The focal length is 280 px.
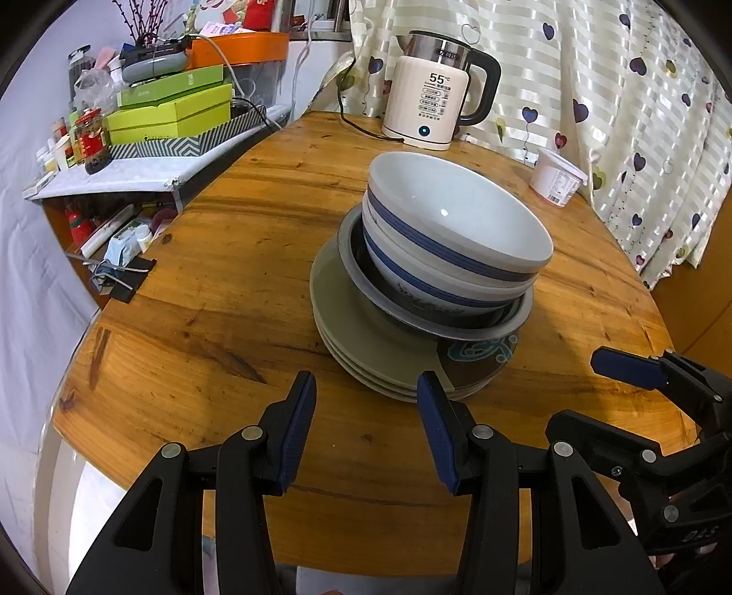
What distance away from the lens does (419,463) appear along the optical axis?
0.14 m

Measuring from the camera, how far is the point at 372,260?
14.7cm

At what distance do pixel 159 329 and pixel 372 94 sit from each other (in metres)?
0.67

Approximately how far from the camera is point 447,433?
0.256ft

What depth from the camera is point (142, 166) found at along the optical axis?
0.33 m

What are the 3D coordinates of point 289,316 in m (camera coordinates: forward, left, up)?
(0.194, 0.052, -0.007)

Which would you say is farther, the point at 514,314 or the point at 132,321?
the point at 132,321

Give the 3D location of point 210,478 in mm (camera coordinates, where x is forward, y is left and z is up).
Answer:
(61, 44, -49)

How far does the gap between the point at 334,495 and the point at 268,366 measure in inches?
3.48

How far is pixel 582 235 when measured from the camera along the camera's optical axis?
0.39 meters

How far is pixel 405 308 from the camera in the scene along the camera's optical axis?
138 millimetres

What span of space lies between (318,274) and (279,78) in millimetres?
714

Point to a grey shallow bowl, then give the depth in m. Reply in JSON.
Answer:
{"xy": [438, 321], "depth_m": 0.138}

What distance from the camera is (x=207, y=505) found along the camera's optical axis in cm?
10.8

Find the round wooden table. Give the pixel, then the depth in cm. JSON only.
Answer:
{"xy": [191, 321], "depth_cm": 17.8}

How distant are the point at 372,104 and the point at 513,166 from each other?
0.37m

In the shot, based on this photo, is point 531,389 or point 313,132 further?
point 313,132

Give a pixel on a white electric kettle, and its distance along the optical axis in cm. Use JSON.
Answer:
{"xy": [435, 105], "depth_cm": 39.7}

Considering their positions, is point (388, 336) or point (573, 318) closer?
point (388, 336)

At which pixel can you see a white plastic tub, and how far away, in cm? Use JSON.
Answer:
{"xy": [556, 175], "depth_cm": 39.2}

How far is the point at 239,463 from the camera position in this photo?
62 millimetres
